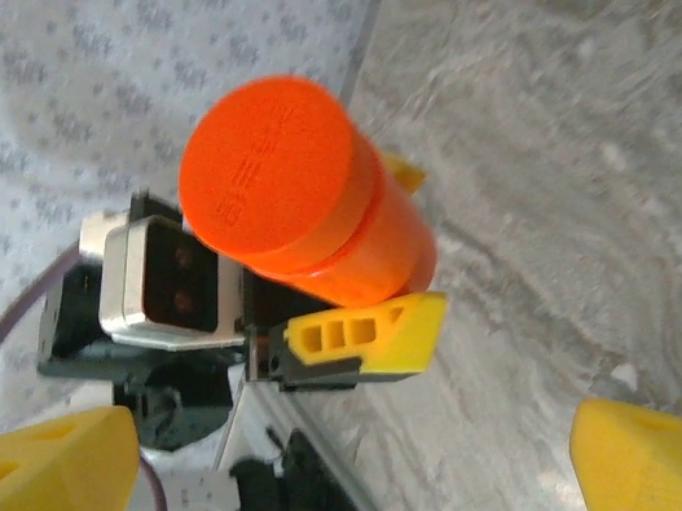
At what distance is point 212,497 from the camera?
58.1 cm

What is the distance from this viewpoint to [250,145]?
0.427 feet

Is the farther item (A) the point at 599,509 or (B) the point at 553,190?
(B) the point at 553,190

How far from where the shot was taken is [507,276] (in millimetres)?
494

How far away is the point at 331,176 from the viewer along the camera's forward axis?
121mm

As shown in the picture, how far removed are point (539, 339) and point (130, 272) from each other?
0.380 metres

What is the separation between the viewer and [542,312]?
45.8 centimetres

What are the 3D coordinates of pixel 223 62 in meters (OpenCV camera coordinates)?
(-0.173, -0.284, 0.733)

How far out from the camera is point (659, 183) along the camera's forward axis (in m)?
0.387

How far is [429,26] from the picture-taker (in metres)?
0.643

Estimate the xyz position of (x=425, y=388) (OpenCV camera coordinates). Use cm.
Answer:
(9.3, 14.7, 56.5)

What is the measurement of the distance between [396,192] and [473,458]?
0.420 m

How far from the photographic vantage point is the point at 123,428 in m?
0.091

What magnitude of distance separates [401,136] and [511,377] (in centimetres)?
33.6

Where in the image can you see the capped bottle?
[297,197]

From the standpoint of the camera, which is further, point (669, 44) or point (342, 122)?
point (669, 44)

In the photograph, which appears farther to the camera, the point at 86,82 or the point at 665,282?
the point at 86,82

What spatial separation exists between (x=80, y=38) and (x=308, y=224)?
669 mm
